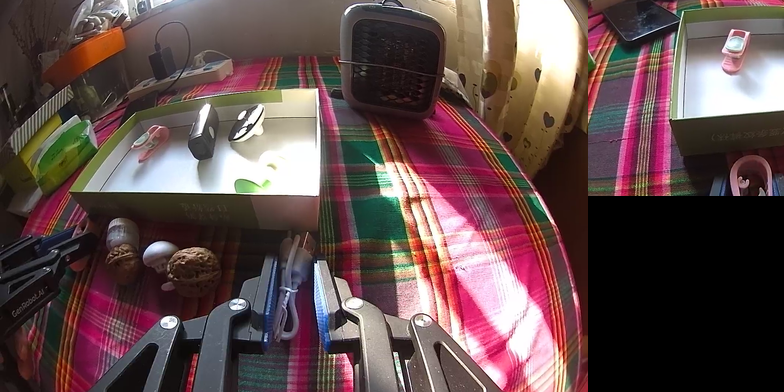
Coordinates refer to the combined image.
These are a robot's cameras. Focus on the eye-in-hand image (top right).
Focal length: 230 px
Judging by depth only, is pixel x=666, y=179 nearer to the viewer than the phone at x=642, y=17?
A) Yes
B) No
A
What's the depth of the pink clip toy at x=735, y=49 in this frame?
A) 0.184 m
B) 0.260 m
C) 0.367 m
A
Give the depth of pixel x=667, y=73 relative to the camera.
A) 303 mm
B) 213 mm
B
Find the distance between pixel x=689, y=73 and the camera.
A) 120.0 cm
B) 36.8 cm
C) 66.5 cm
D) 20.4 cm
D
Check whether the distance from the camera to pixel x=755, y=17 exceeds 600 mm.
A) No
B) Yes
A
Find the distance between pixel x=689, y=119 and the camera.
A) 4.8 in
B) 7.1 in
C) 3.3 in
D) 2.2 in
A
